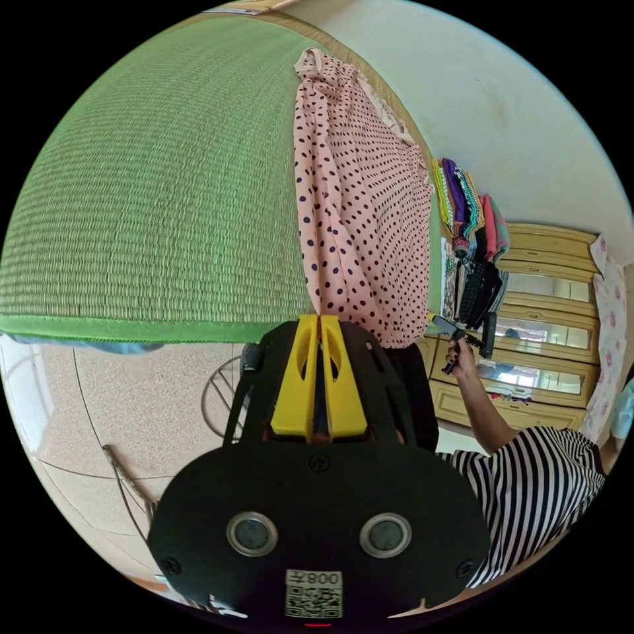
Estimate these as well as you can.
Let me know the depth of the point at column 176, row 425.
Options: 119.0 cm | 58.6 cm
58.6 cm
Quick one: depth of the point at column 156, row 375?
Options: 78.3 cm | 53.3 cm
53.3 cm
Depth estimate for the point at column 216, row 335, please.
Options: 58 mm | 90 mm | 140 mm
140 mm
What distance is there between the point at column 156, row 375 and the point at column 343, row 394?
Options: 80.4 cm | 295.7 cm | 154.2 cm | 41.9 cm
80.4 cm
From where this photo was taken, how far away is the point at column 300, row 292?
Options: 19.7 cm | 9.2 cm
19.7 cm
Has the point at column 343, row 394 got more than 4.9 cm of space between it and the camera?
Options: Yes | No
Yes
